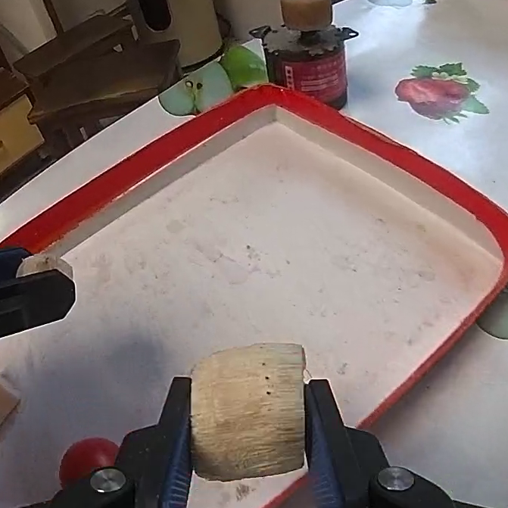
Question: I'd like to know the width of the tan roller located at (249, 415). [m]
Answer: 0.027 meters

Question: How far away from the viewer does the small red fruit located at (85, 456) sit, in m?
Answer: 0.167 meters

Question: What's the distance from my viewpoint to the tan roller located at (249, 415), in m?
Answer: 0.108 meters

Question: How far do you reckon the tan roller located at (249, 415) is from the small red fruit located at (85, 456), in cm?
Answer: 9.6 centimeters

